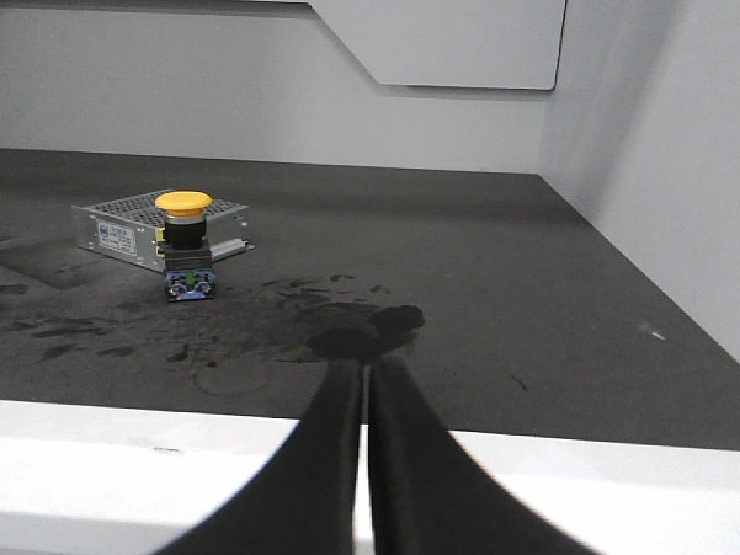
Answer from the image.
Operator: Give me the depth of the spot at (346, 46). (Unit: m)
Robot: It's about 0.922 m away.
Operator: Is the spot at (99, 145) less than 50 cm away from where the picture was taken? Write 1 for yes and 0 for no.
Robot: 0
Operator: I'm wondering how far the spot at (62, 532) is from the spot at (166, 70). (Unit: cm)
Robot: Estimated: 85.9 cm.
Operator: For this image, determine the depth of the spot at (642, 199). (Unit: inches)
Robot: 22.1 in.
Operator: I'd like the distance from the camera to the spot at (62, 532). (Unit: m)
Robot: Its depth is about 0.238 m.
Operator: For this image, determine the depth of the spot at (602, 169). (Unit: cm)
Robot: Around 66.5 cm.
